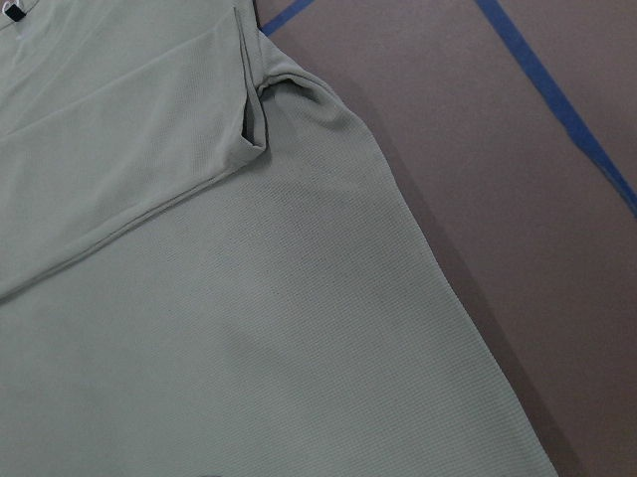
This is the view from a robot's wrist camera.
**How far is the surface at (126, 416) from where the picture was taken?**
Roughly 34.8 centimetres from the viewpoint.

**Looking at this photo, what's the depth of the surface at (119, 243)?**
The surface at (119, 243) sits about 37.5 centimetres away.

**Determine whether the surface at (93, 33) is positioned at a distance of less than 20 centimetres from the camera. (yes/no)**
No.

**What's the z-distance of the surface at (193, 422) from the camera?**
Roughly 32.3 centimetres from the viewpoint.

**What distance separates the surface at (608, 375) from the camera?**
23.0 centimetres, roughly.

